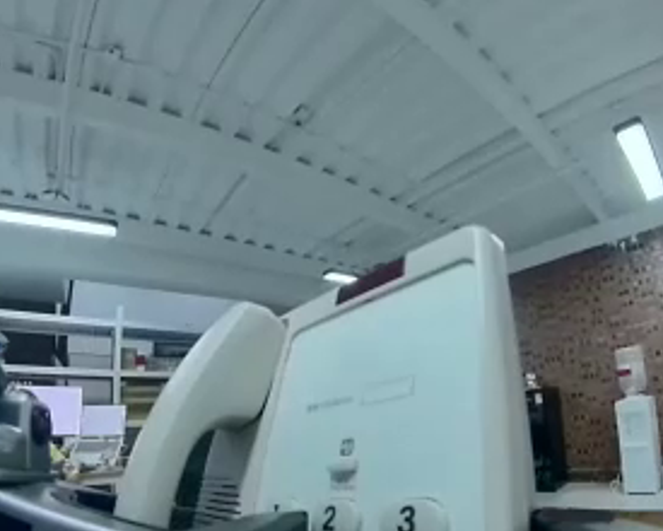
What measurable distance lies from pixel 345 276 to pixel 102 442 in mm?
2719

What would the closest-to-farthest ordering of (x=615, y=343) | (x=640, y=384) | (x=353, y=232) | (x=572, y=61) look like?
(x=572, y=61) < (x=640, y=384) < (x=615, y=343) < (x=353, y=232)

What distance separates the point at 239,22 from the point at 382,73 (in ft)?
2.625

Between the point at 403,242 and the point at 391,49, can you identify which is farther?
the point at 403,242

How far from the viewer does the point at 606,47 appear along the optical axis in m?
1.575

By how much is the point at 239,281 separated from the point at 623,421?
4.170 meters

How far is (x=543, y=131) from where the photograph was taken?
220.8cm

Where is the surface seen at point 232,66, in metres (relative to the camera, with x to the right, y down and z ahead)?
(-0.572, -1.098, 1.985)

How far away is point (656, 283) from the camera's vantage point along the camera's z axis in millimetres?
2466

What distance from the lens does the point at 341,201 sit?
3014 millimetres

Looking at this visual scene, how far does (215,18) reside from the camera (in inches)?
66.62

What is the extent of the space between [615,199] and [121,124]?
4.050m

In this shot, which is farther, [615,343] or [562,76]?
[615,343]

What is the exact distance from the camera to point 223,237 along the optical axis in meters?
3.957

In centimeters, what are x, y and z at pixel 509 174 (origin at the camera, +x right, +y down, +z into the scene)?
(146.0, -81.3, 282.3)

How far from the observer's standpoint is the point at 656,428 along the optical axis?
1945 millimetres

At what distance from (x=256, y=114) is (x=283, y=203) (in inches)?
43.49

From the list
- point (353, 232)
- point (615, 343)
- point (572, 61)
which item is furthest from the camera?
point (353, 232)

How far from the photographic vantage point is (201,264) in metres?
4.108

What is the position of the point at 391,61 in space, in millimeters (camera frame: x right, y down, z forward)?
(288, -1138, 1927)

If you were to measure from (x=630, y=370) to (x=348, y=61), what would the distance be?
305.8 centimetres

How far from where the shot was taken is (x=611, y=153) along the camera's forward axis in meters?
2.351

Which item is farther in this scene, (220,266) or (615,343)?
(220,266)
